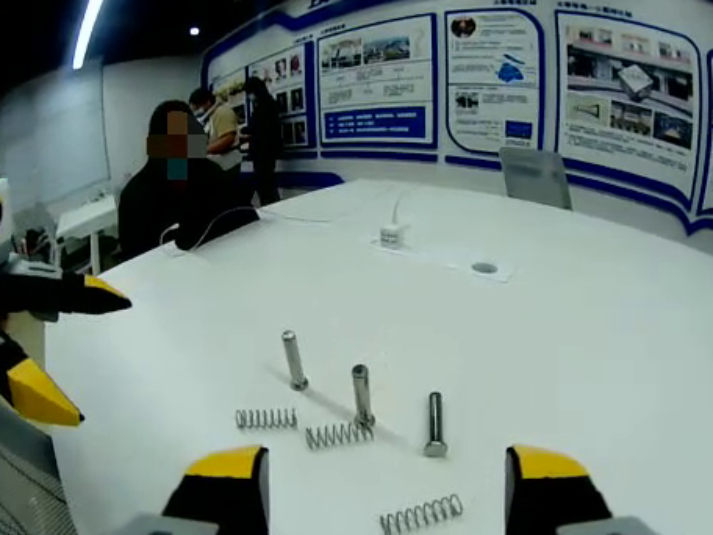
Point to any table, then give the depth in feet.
634,349, 0.9 feet
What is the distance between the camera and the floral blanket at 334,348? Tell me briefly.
This image doesn't seem to have a floral blanket in it.
